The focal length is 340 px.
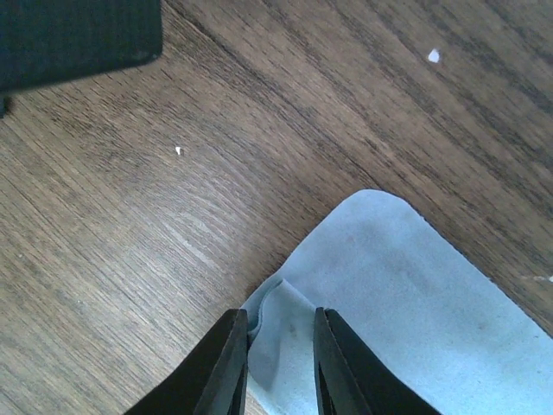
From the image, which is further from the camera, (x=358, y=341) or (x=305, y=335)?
(x=305, y=335)

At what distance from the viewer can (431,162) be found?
8.9 cm

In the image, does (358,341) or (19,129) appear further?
(19,129)

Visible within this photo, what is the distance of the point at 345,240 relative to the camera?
3.70 inches

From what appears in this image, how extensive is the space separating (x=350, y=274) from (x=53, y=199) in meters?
0.092

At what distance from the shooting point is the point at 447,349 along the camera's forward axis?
96mm

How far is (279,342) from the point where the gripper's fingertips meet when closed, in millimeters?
7

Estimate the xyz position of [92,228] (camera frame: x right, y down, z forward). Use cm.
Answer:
(-5.6, 0.7, 10.3)

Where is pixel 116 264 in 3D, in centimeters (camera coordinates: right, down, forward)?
(-4.9, 1.8, 10.4)

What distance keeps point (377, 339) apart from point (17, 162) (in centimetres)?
12.0

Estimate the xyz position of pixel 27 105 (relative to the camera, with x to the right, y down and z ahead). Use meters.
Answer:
(-0.073, -0.030, 0.099)

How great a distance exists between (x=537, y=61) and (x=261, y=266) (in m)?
0.089

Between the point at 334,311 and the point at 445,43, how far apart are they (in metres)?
0.075

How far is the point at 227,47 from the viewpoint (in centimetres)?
9.0

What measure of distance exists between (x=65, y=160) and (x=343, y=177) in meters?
0.082

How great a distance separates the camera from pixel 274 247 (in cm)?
9.8

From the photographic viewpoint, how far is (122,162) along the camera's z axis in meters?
0.099

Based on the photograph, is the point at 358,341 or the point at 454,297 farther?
the point at 454,297

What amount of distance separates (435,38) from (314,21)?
0.103ft

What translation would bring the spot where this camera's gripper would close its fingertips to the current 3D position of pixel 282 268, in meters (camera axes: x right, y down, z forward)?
(0.001, -0.017, 0.003)

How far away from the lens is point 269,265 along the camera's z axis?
99 mm

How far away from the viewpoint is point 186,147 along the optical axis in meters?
0.096

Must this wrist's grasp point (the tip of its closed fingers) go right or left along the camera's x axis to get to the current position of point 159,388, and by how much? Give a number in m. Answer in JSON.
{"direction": "left", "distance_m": 0.021}

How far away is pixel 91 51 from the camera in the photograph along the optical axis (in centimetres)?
4.1

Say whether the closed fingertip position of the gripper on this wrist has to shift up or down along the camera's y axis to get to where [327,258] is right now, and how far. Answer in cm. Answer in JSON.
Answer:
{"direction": "up", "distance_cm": 2.0}
